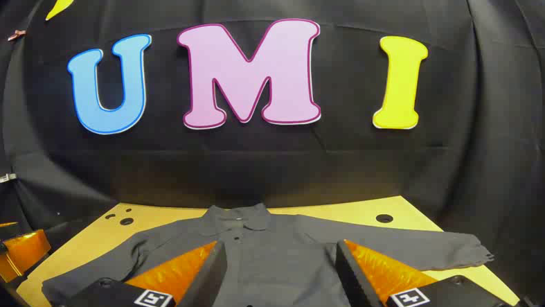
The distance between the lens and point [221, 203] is 77.8 centimetres.
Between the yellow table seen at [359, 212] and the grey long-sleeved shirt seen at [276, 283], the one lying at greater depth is the yellow table.
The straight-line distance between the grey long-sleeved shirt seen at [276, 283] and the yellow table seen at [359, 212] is 46.8 centimetres.
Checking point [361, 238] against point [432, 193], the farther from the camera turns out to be point [432, 193].
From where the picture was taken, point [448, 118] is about 68.0 centimetres away.
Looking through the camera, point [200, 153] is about 67.4 centimetres away.
